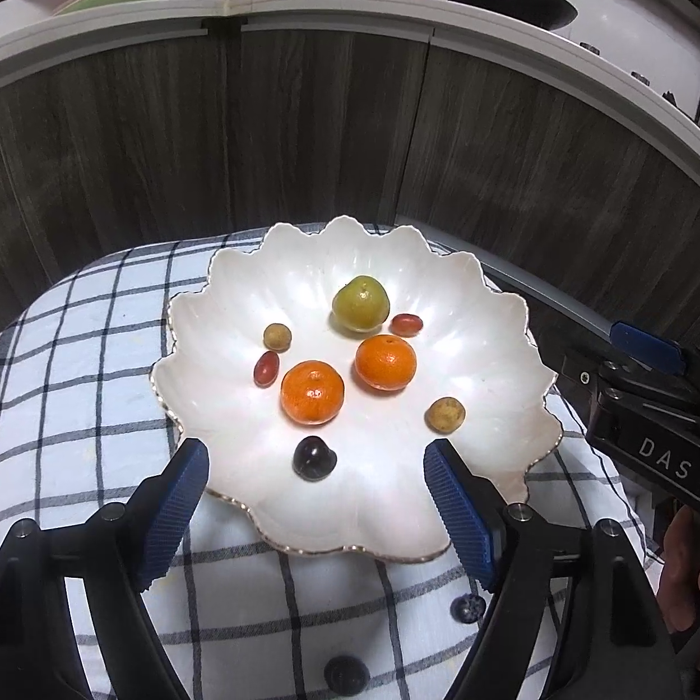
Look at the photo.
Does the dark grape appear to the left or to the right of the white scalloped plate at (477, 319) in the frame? left
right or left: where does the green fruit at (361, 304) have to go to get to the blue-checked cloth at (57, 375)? left
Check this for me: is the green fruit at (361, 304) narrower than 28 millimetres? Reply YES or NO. NO
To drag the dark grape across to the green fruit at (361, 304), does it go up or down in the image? up
